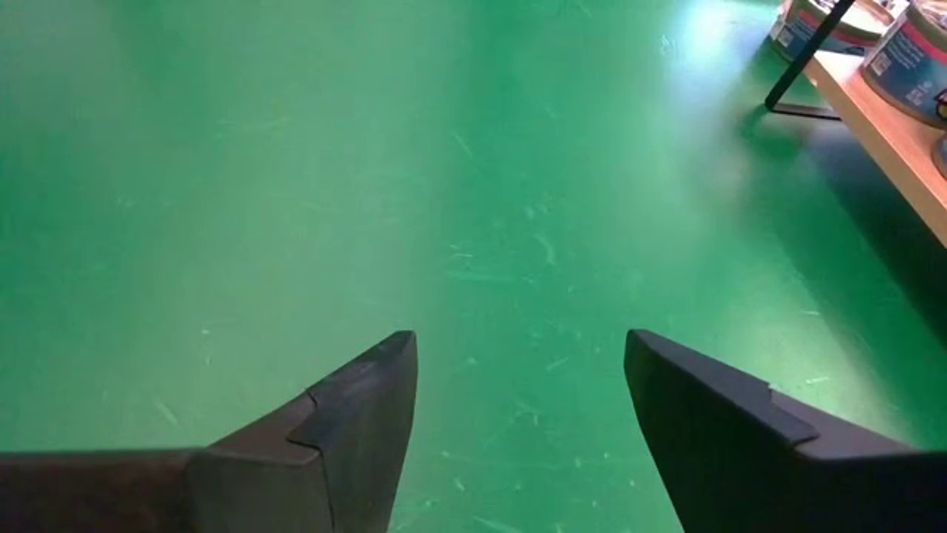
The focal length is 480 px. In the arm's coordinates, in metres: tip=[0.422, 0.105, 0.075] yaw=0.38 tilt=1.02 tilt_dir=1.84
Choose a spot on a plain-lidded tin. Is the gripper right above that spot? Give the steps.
Plain-lidded tin: pixel (906, 65)
Going straight down, the gripper lands at: (469, 452)
Error right in the image ≈ 0.252 m
Error up in the image ≈ 0.223 m
Image right, in the arm's axes = (cos(yaw), sin(yaw)) = (cos(0.38), sin(0.38)) = (0.929, 0.371)
Image up, in the arm's axes = (-sin(yaw), cos(yaw)) = (-0.371, 0.929)
Move = error right × image right + error up × image up = 0.252 × (0.929, 0.371) + 0.223 × (-0.371, 0.929) = (0.151, 0.301) m
New position = tip + move = (0.422, 0.105) + (0.151, 0.301) = (0.573, 0.406) m
Length of the move = √(0.151² + 0.301²) = 0.337 m
Lined up (within 0.02 m)? 0.337 ≥ 0.02, so no
